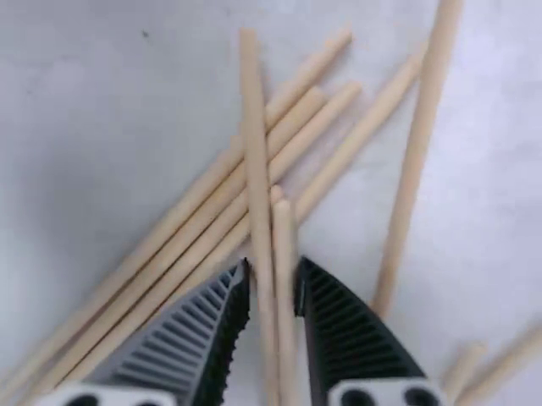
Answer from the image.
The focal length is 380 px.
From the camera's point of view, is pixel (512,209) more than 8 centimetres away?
Yes.

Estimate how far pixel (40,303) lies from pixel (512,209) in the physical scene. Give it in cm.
Approx. 17.3 centimetres.

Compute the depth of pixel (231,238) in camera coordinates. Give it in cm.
Approx. 13.3 centimetres.

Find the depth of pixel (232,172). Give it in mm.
Approx. 127 millimetres.

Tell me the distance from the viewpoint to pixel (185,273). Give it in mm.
Approx. 135 millimetres.

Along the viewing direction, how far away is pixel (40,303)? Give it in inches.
Approx. 5.7 inches.

